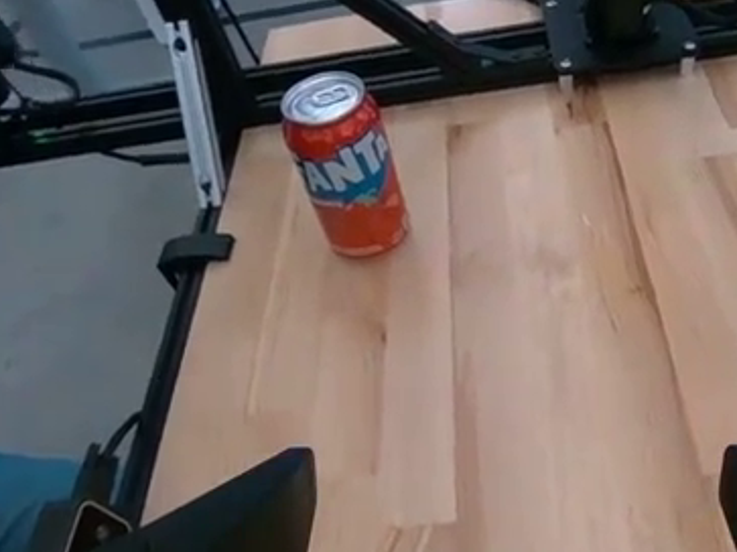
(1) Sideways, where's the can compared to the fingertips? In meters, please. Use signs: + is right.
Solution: -0.093
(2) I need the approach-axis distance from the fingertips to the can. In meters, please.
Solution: 0.338
